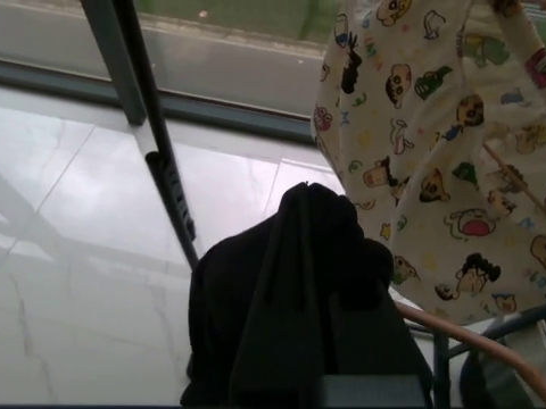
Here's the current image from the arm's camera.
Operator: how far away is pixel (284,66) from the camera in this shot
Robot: Roughly 139.6cm
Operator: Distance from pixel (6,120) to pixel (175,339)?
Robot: Roughly 114.1cm
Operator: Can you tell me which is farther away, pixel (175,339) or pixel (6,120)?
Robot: Pixel (6,120)
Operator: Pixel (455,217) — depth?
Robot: Roughly 45.2cm
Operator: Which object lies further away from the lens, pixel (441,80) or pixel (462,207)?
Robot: Pixel (462,207)
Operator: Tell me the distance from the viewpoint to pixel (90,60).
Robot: Roughly 157.2cm
